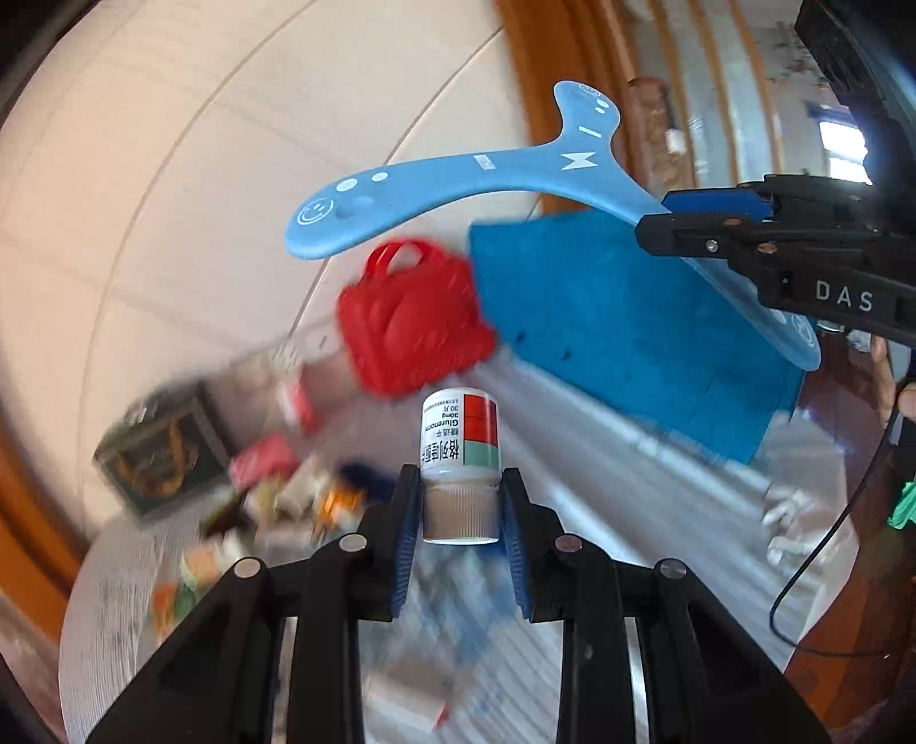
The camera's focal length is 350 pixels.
Find a red toy handbag. Give the pixel, then the depth in mm. (413, 327), 626 mm
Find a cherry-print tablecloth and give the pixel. no cherry-print tablecloth in this image
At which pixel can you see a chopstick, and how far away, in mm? chopstick not found
Please tell me the depth of the small white medicine bottle as seen from the camera. approximately 118 mm
Point to the dark box, then give the depth in mm. (161, 452), 459 mm
